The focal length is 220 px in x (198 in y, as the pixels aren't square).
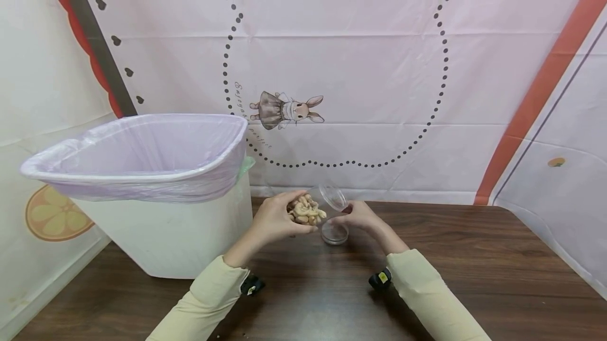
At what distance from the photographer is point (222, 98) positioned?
0.504m

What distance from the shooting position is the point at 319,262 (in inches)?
18.44

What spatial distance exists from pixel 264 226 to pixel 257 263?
0.176m

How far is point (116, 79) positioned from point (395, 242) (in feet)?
2.228

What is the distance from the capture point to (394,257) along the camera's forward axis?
35.3 centimetres

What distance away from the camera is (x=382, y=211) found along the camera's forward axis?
0.607 metres

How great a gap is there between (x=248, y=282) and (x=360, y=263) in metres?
0.253

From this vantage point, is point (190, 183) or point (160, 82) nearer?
point (190, 183)

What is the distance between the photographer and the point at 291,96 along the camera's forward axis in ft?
1.679

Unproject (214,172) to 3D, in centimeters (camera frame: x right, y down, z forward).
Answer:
(-12.2, 0.3, 29.1)

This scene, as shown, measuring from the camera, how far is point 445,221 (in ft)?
1.855

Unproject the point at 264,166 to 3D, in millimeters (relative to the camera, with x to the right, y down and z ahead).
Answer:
(-118, -11, 604)

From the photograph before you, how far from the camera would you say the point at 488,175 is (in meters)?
0.585

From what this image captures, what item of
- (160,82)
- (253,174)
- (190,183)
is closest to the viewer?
(190,183)

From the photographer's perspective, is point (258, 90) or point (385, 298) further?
point (258, 90)

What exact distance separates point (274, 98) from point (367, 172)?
0.315 metres

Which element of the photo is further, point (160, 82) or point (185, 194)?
point (160, 82)

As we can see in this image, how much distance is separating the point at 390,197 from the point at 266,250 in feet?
1.212

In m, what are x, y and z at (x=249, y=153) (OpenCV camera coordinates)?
(-0.150, -0.048, 0.575)

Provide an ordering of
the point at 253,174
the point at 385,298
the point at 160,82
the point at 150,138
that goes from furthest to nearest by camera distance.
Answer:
1. the point at 253,174
2. the point at 160,82
3. the point at 150,138
4. the point at 385,298

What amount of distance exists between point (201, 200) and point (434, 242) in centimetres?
49.3

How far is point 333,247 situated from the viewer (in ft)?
1.646

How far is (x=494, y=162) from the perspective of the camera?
1.864 feet
